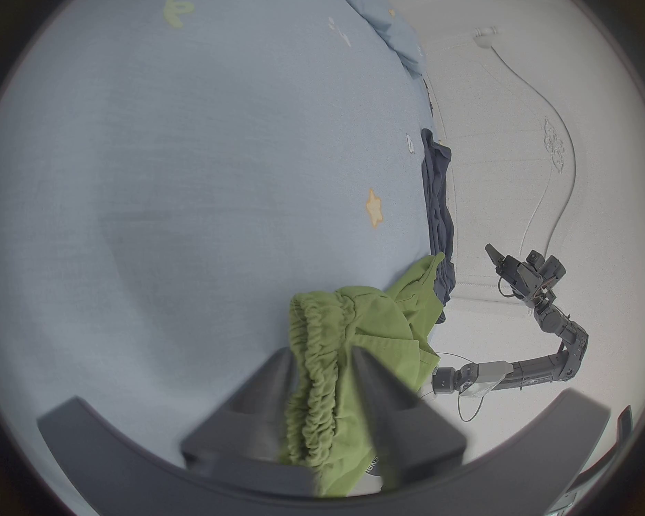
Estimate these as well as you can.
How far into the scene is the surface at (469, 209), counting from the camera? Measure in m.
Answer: 0.626 metres.
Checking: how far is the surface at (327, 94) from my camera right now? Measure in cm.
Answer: 11.7 centimetres.
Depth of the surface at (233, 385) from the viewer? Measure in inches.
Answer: 3.0 inches.
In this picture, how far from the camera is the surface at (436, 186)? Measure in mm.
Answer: 408 millimetres.
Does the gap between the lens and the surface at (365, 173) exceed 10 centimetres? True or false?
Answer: True.
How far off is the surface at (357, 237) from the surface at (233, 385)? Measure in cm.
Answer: 13.9 centimetres.
